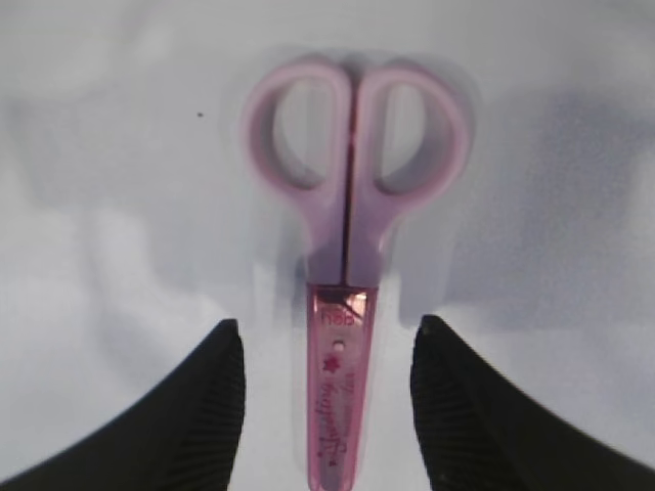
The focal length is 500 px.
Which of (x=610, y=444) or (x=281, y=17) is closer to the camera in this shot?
(x=281, y=17)

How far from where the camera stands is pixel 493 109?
0.12m

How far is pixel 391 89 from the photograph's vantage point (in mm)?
119

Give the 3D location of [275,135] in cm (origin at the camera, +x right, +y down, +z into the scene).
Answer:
(-1.3, -2.2, 12.3)

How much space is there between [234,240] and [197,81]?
0.134 ft

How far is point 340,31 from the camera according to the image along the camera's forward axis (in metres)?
0.12

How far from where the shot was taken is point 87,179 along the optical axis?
130 mm

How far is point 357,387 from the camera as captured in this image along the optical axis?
0.455 feet

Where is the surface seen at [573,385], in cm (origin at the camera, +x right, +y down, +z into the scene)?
(6.7, 4.4, 13.9)

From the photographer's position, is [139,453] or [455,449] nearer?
[139,453]

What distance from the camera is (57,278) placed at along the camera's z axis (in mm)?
139

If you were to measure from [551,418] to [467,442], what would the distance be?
0.044 feet

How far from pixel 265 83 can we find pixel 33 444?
133 mm

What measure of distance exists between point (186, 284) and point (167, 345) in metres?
0.02

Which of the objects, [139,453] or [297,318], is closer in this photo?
[139,453]

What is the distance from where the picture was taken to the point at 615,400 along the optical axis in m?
0.14

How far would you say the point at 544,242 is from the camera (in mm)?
128

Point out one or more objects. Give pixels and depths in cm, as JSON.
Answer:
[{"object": "scissors", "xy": [347, 307], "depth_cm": 13.1}]
